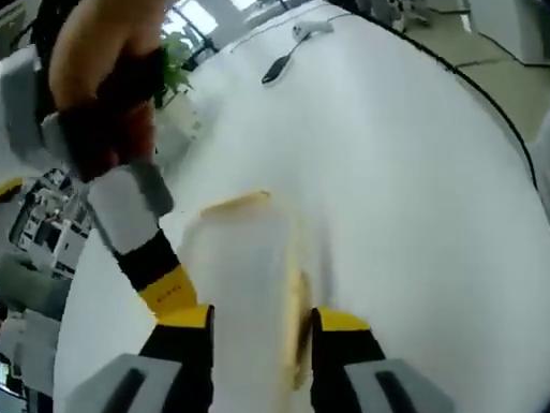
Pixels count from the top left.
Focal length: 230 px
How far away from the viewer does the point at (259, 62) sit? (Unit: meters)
Measured from the camera, the point at (259, 62) is 0.584 m away.
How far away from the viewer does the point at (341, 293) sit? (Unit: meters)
In camera coordinates, the point at (341, 293) has a depth of 0.163 m.
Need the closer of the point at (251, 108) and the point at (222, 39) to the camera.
For the point at (251, 108) versus the point at (222, 39), closer to the camera is the point at (251, 108).
